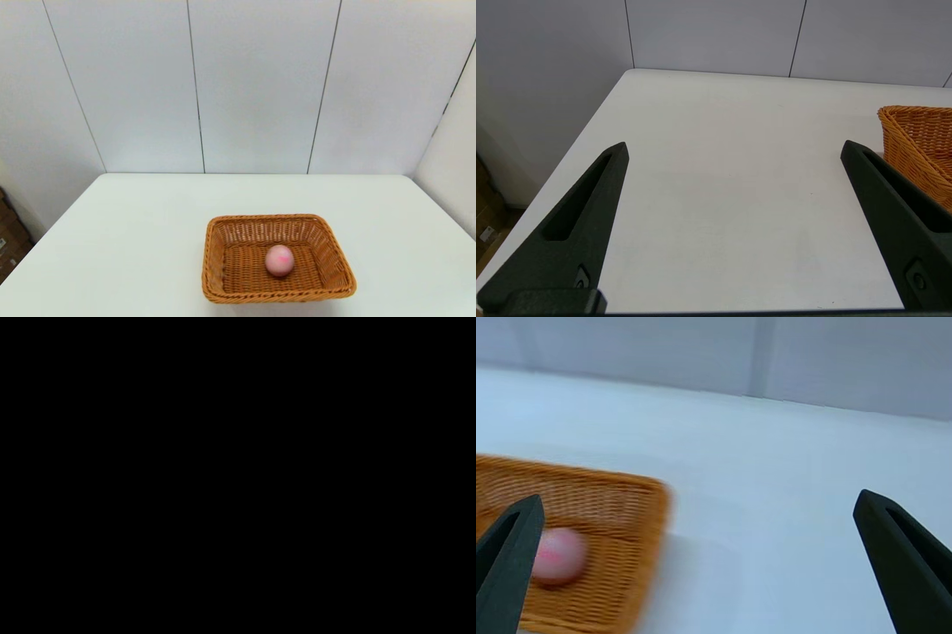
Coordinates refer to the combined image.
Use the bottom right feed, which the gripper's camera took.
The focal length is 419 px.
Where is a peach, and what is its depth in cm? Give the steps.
Location: (561, 553)
Edges: (555, 584), (567, 529)
Span in the image = sqrt((567 - 555)^2 + (584 - 529)^2) = 56 px
True span ≈ 6.4 cm
Distance = focal length * true span / span in the image = 419 * 6.4 / 56 = 47.9 cm
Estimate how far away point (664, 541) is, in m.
0.508
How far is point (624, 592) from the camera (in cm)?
46.5
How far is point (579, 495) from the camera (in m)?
0.503
